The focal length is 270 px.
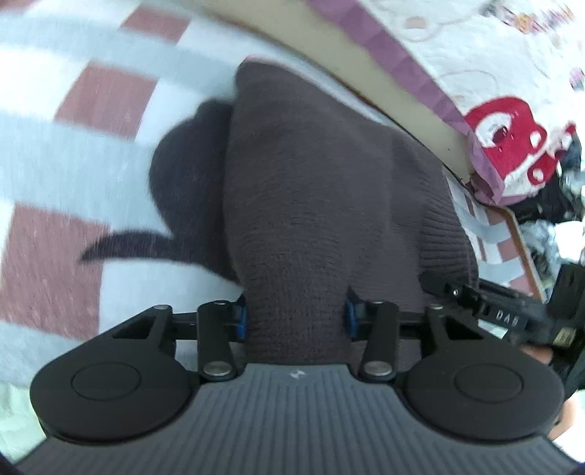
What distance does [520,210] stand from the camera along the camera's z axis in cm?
64.6

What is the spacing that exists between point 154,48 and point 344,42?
0.843 ft

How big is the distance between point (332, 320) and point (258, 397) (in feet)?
0.21

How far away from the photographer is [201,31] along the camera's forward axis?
23.4 cm

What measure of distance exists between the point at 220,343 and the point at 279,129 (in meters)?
0.13

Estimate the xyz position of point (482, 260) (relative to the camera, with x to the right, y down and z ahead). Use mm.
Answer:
(484, 91, 583)

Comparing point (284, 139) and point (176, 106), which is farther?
point (176, 106)

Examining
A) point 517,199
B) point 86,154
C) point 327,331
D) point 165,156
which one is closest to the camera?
point 327,331

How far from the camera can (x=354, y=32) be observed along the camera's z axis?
0.978 feet

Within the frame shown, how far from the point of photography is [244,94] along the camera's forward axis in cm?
17.8

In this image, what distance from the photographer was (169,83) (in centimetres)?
18.8

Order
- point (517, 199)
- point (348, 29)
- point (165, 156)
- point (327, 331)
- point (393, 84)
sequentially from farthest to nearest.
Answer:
point (517, 199) → point (393, 84) → point (348, 29) → point (165, 156) → point (327, 331)

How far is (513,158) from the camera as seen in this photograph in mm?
453

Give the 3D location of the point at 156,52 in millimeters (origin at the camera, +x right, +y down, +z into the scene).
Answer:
(-126, -157, 188)

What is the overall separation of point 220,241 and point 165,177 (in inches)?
2.21

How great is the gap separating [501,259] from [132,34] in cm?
98.1

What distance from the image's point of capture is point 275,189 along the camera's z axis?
0.14m

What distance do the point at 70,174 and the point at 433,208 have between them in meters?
0.28

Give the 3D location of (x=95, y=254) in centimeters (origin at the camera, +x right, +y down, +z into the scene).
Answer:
(-10.9, 1.6, 12.0)

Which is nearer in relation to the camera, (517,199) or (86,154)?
(86,154)

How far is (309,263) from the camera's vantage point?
124mm

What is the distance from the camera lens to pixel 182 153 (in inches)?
6.97
